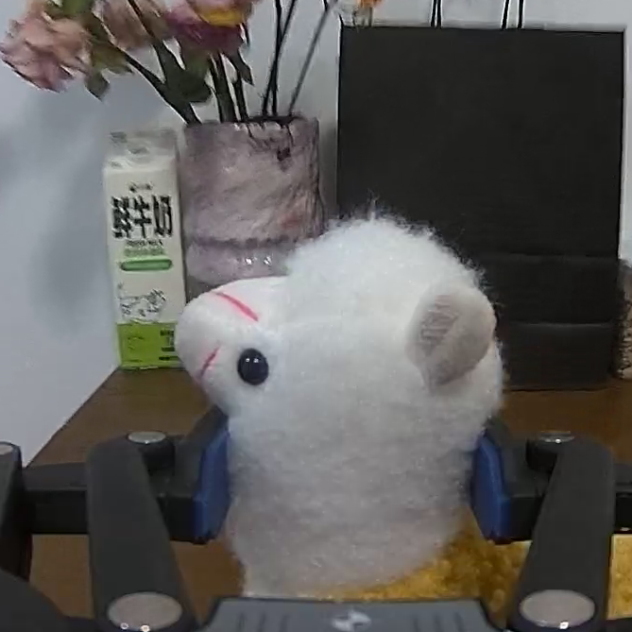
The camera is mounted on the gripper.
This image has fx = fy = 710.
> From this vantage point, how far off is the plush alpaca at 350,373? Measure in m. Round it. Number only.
0.11
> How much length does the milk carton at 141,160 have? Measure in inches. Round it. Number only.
9
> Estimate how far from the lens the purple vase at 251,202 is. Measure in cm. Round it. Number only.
61
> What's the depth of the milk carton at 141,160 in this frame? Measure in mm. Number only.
649
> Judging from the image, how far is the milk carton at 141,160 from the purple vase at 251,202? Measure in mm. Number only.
126
